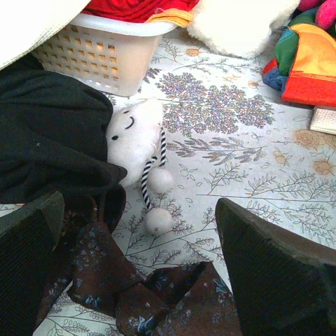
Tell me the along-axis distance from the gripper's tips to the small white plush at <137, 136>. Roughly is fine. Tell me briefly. The small white plush at <137, 136>: 92 mm.
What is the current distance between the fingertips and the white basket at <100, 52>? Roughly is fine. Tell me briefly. About 174 mm.
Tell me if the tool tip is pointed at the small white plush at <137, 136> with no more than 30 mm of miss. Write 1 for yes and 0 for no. 0
